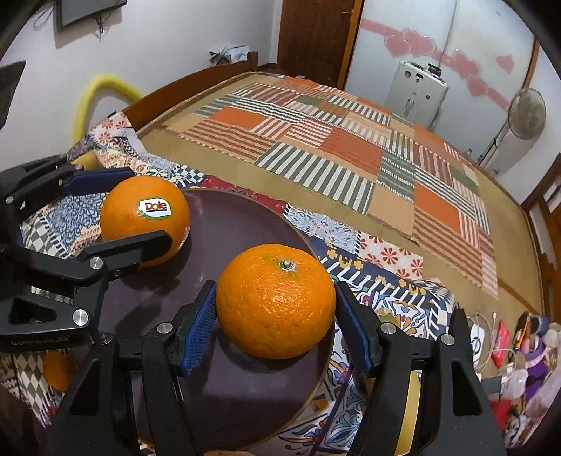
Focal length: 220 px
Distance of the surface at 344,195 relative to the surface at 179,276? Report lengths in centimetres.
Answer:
About 42.0 centimetres
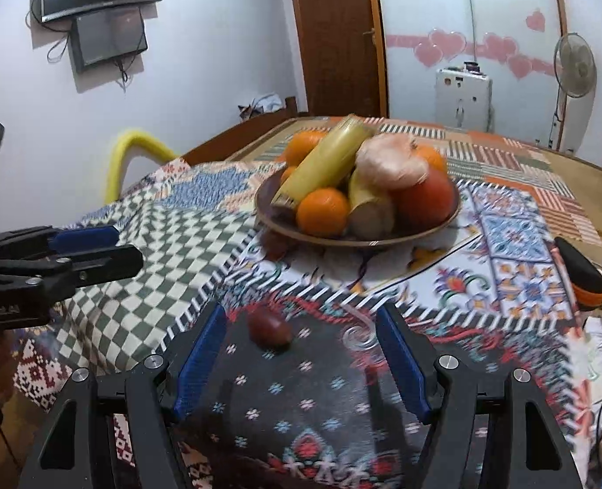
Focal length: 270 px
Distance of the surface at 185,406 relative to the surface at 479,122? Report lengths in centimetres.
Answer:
About 188.0 centimetres
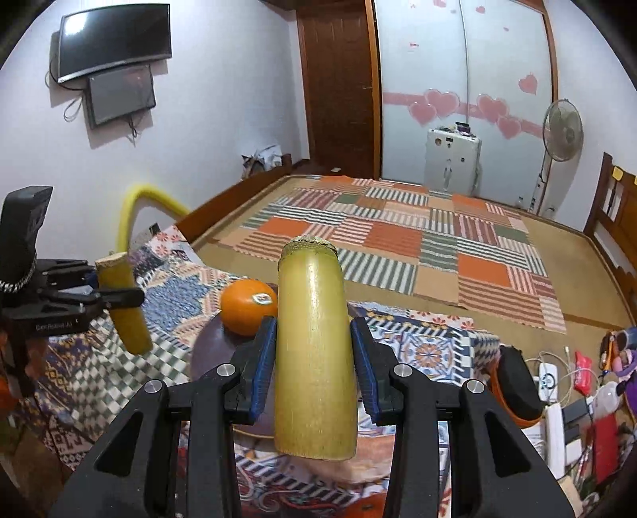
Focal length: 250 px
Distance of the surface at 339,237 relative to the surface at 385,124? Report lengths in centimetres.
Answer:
About 148.0 centimetres
